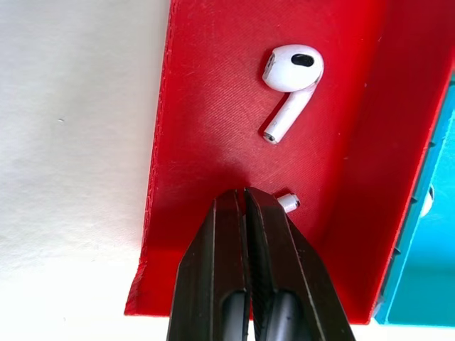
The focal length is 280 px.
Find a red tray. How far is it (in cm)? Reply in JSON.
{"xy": [350, 155], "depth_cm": 11.2}
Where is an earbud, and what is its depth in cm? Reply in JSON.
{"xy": [294, 69], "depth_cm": 9.2}
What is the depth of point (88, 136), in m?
0.099
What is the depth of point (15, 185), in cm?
10.0
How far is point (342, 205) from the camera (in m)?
0.114
